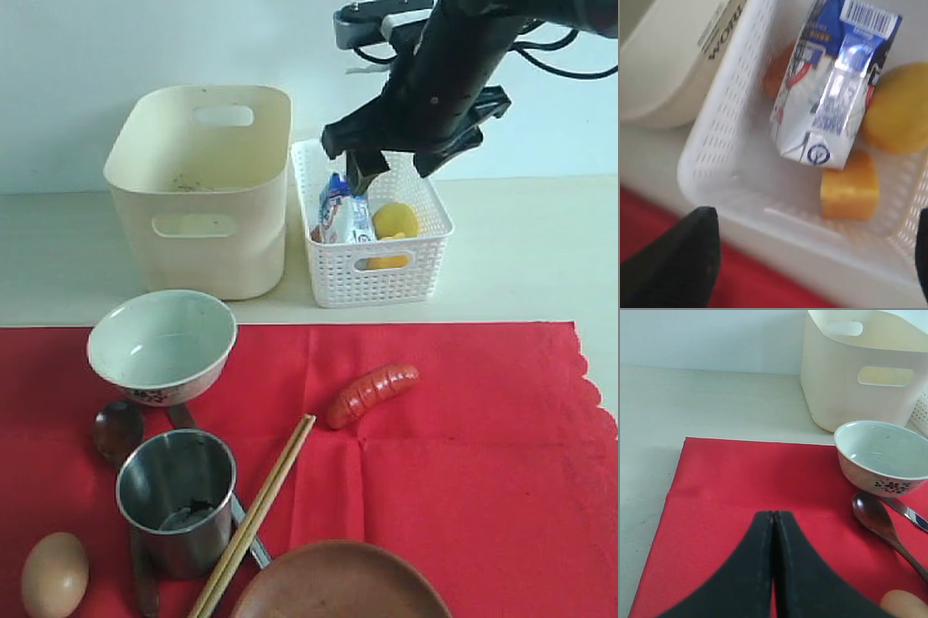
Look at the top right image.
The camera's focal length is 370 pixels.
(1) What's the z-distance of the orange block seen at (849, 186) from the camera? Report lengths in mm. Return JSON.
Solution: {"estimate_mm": 213}
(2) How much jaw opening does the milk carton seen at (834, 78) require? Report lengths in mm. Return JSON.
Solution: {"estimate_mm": 55}
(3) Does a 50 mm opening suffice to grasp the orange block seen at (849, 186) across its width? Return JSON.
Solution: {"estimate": true}
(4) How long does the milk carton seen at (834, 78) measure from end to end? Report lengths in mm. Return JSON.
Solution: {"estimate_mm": 98}
